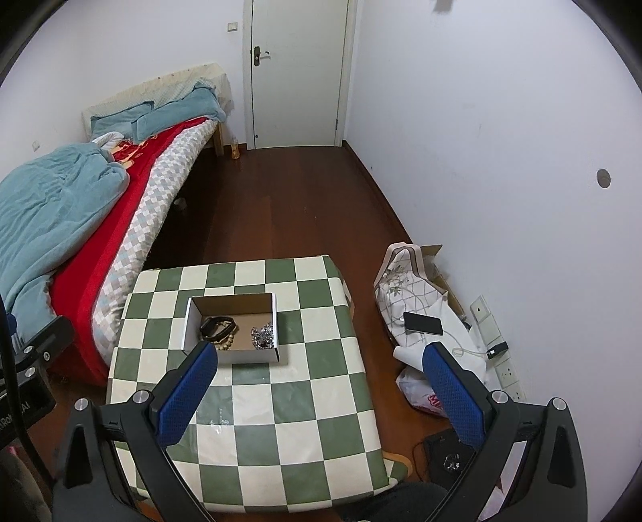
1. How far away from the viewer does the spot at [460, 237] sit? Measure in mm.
Depth: 879 millimeters.
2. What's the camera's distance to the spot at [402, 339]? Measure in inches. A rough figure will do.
Roughly 32 inches from the viewpoint.
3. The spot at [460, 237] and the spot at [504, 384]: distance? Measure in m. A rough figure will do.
approx 0.60 meters
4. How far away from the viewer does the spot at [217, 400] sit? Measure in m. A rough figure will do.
Roughly 0.40 meters.
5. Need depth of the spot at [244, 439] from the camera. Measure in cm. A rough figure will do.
36 centimeters from the camera.
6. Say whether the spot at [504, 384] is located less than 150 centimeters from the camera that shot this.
Yes
